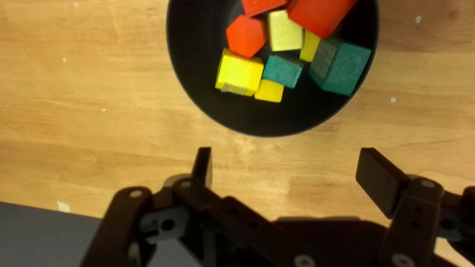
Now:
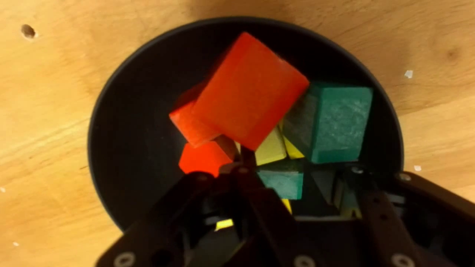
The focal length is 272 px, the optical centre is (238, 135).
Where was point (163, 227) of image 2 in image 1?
on the gripper
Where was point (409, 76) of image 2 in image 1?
[418, 21]
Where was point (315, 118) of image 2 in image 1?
moved
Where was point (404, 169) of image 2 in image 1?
[382, 97]
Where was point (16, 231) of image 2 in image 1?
[69, 47]
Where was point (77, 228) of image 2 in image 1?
[120, 62]
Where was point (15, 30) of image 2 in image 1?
out of view
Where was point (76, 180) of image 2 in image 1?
[139, 18]
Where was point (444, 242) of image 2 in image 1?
on the gripper
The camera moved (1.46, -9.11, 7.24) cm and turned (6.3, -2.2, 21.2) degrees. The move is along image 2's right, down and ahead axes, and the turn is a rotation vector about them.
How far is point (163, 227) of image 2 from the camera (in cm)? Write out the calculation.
Same point in image 1: it moves with the camera, so can't triangulate
Estimated depth ≈ 8.8 cm
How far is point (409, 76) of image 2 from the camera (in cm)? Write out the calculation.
Same point in image 1: (418, 21)
Lens distortion: small
With the camera's turn undone = (418, 21) rotated by (-6.3, 2.2, -21.2) degrees = (376, -5)
Shift in y = -5 − 76 = -81 px
Pixels from centre = -5 − 135 = -140 px
Depth = (focal length × move down − pixels from centre × move ahead) / shift = (272 × (-9.11) − (-140) × 7.24) / (-81) = (-2477.92 − (-1013.6)) / (-81) = -1464.32 / (-81) = 18.1 cm
